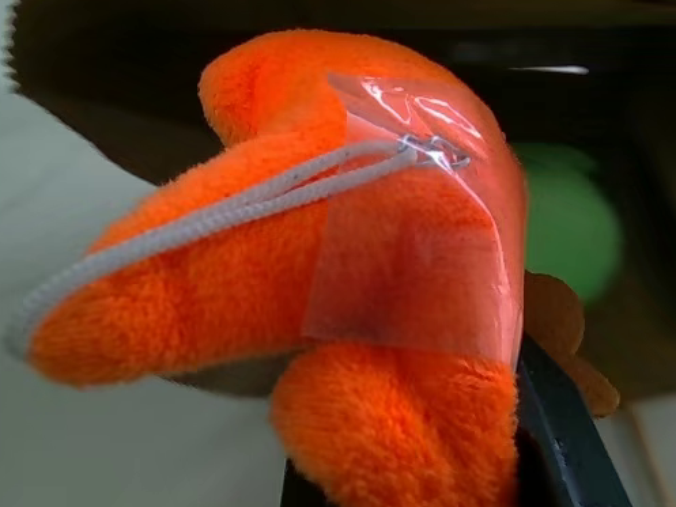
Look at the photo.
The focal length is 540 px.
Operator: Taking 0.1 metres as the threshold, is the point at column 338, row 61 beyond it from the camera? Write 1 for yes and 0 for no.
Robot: 0
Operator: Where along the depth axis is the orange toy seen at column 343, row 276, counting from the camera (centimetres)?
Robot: In camera coordinates, the orange toy seen at column 343, row 276 has a depth of 5.9 centimetres.
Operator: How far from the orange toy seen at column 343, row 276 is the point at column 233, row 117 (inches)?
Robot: A straight line from the point at column 233, row 117 to the orange toy seen at column 343, row 276 would be 1.5 inches long.
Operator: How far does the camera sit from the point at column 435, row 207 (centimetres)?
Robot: The estimated depth of the point at column 435, row 207 from the camera is 6.0 centimetres.
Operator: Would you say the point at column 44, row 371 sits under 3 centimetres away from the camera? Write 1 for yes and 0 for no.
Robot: 0
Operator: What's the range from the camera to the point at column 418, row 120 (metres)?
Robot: In camera coordinates, the point at column 418, row 120 has a depth of 0.070 metres.
